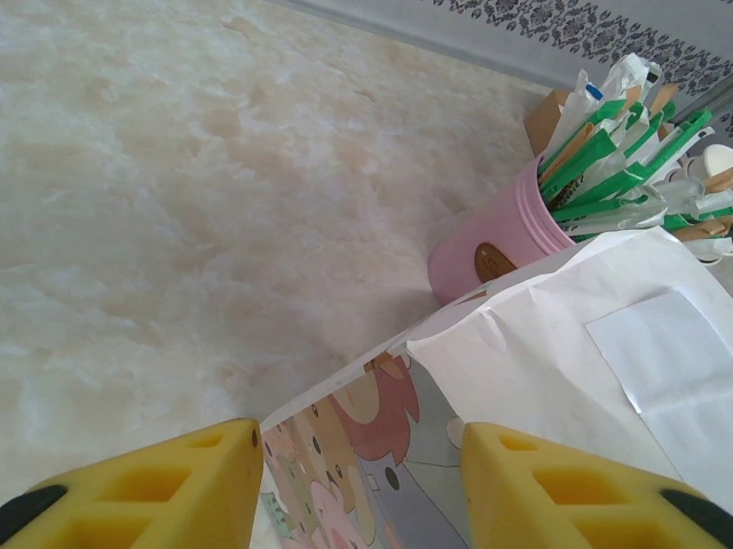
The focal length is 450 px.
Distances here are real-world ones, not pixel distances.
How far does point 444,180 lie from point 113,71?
1.145 feet

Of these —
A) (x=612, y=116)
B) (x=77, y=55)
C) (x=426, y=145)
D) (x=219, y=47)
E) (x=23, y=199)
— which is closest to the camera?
(x=612, y=116)

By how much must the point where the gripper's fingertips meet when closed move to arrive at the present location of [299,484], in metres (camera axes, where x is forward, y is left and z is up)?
(0.125, 0.030, -0.066)

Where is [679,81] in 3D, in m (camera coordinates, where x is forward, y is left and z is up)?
(0.746, -0.538, 0.330)

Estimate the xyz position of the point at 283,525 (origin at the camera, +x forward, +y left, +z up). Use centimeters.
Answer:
(28.2, 4.8, -15.6)

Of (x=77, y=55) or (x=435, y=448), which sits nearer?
(x=435, y=448)

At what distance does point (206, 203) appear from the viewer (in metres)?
0.39

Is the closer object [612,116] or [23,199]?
[612,116]

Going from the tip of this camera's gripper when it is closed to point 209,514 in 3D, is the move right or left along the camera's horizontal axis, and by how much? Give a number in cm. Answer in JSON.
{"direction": "left", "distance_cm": 2.2}

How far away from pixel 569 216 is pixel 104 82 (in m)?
0.41

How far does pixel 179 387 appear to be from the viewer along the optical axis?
324mm

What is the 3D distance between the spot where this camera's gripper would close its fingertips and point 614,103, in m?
0.25

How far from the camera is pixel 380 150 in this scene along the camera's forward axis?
49.5cm

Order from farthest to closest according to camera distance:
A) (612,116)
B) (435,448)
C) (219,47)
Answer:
(219,47) > (612,116) > (435,448)

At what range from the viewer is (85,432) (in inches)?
11.53

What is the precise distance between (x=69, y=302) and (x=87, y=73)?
0.723ft

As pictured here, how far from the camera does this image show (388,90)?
21.30 inches

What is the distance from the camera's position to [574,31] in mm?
645

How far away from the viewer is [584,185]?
28.4 cm

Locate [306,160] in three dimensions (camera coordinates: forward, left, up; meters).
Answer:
(0.452, 0.053, 0.118)

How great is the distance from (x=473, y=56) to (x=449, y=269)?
0.40 metres

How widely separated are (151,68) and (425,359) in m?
0.45

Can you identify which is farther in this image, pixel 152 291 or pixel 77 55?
pixel 77 55

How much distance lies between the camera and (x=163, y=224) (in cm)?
37.0

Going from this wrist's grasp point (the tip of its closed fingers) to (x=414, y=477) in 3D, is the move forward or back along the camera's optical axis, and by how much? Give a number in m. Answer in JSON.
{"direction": "forward", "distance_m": 0.032}

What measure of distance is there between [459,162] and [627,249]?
41.6 cm

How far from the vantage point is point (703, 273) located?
0.474 feet
